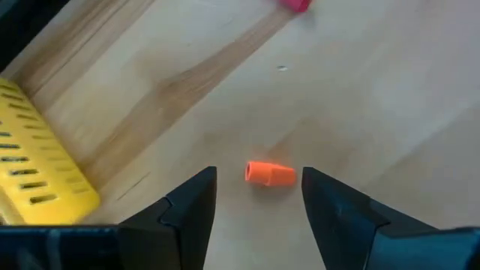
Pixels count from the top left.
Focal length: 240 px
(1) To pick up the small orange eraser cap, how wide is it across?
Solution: 1.2 centimeters
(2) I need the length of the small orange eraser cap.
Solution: 2.7 centimeters
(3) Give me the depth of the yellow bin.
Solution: 12.0 centimeters
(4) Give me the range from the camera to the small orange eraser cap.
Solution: 12.3 centimeters
